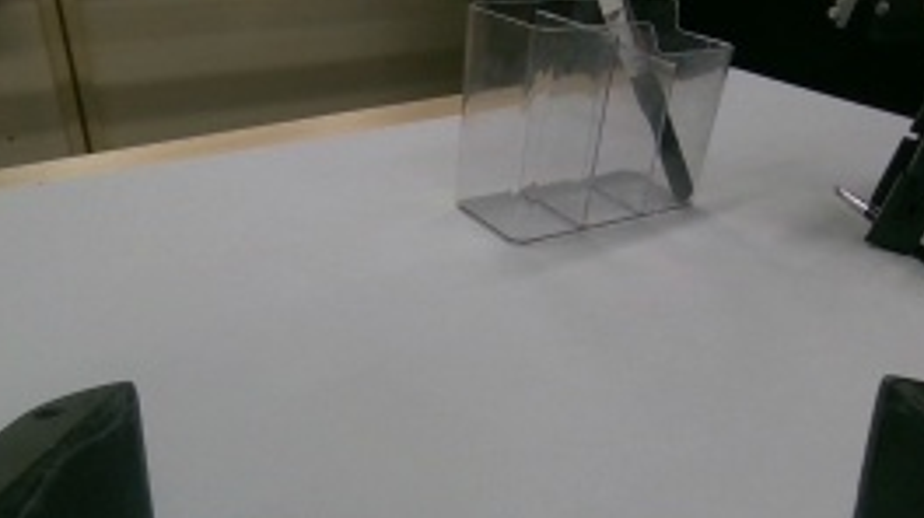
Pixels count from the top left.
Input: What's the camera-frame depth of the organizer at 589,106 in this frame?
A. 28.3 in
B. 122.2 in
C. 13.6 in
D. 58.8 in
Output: C. 13.6 in
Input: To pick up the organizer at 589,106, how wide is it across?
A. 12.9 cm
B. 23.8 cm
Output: A. 12.9 cm
